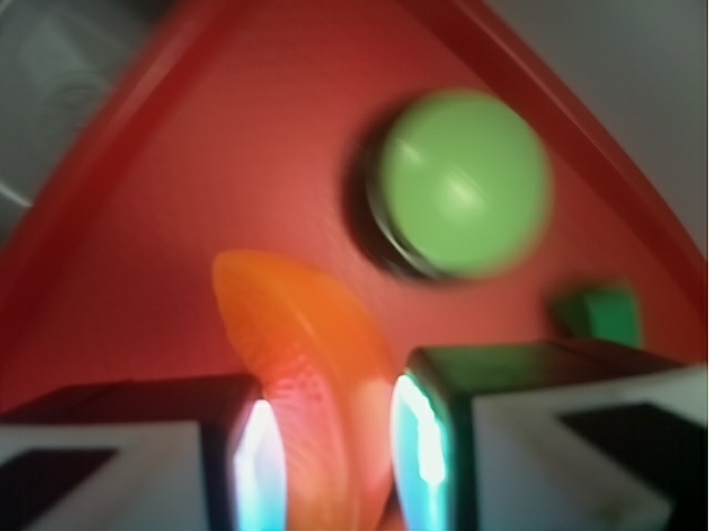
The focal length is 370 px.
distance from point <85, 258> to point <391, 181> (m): 0.131
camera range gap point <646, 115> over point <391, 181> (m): 0.049
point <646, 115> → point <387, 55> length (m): 0.155
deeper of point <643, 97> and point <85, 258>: point <643, 97>
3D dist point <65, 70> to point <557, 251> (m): 0.267
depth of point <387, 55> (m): 0.165
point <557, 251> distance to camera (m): 0.199
